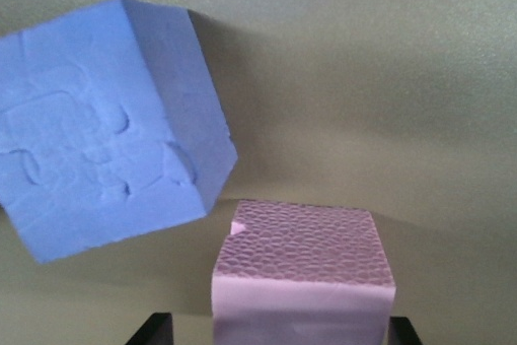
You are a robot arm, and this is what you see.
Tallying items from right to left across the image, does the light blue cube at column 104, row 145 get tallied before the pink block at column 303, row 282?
no

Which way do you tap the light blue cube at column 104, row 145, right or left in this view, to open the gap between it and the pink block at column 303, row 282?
left

